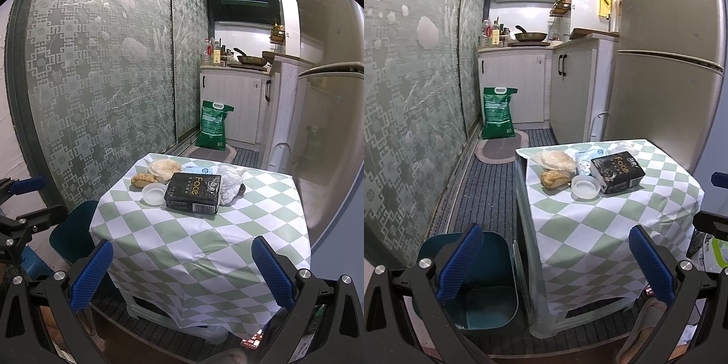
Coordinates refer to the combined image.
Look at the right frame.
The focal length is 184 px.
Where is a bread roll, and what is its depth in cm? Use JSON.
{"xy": [554, 180], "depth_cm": 24.8}
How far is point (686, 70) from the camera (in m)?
0.251
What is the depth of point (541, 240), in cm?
19.0
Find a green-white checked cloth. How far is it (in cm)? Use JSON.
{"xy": [601, 224], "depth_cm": 20.7}
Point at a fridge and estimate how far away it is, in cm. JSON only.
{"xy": [660, 80], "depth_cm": 33.2}
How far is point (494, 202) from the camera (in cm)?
84.8
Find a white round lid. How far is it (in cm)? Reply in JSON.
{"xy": [586, 186], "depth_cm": 25.9}
